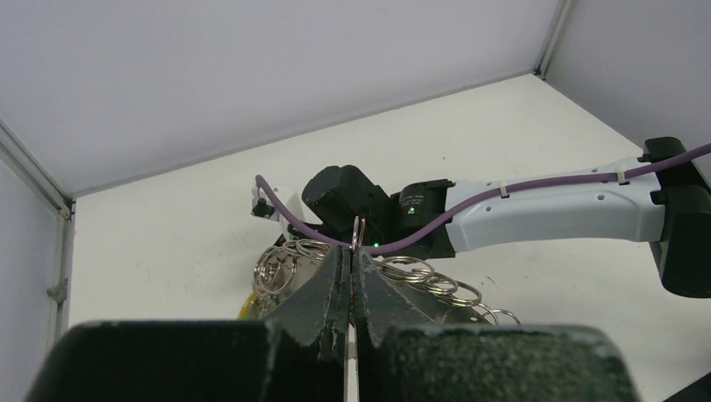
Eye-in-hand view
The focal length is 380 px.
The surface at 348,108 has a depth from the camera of 82.9 cm.
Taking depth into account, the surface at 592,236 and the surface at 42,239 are 81.3 cm apart.
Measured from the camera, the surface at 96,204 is 72.7 cm away.
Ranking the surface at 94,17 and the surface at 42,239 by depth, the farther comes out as the surface at 42,239.
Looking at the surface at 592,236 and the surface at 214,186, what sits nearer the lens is the surface at 592,236.
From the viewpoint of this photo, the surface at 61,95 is 59.1 cm away.
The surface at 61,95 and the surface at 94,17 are 14.0 cm apart.
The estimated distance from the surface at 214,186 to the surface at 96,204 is 22.5 cm.
